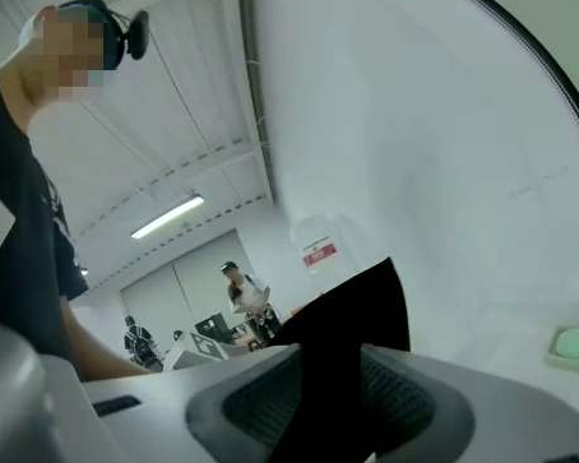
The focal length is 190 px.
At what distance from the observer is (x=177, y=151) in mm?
2181

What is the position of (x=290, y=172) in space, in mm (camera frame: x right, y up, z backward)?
(-5, 588, -1927)

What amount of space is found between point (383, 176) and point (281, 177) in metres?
2.082

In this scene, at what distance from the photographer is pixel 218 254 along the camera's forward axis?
13.885 feet

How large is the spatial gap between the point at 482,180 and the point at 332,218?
39.18 inches

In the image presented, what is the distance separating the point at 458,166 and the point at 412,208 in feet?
0.659

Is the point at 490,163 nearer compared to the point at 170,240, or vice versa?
the point at 490,163

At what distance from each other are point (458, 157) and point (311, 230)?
852 mm

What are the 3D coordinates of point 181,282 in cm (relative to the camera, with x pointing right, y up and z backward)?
(-245.3, -108.5, -413.9)

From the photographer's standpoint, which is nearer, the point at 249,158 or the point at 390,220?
the point at 390,220

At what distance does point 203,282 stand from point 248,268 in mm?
1054

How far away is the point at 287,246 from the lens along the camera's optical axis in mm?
4088

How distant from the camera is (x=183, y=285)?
162.27 inches

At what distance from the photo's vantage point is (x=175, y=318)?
394.3 cm

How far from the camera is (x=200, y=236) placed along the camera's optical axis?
14.044 ft

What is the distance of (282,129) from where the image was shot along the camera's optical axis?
5.093 feet

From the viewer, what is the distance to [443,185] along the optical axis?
0.339 meters

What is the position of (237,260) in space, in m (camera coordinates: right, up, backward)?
(-1.122, -0.616, -4.173)

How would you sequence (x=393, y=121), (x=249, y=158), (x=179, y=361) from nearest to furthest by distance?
(x=179, y=361) → (x=393, y=121) → (x=249, y=158)

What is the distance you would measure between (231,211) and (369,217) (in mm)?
3990

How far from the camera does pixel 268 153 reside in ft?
9.067

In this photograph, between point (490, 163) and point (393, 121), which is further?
point (393, 121)

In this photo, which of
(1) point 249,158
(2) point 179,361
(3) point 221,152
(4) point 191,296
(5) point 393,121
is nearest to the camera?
(2) point 179,361
